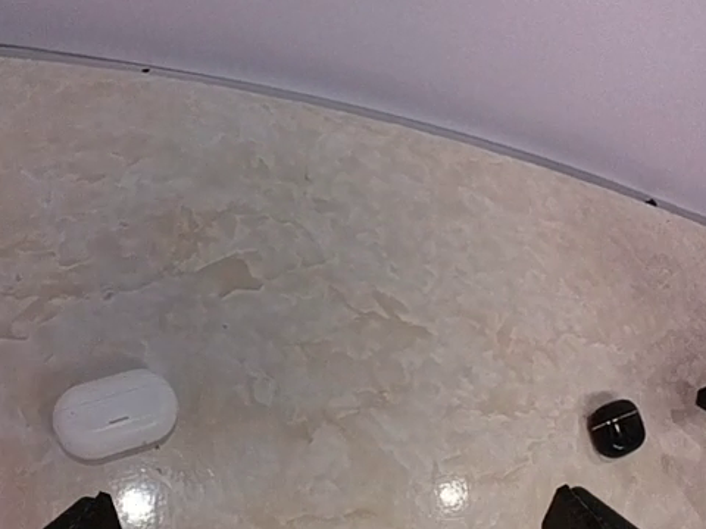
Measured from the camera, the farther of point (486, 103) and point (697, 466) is point (486, 103).
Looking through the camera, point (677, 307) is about 52 centimetres away.
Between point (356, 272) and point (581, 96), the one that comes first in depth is point (356, 272).
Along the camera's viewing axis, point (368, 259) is 38 centimetres out.
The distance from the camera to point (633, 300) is 49 centimetres.
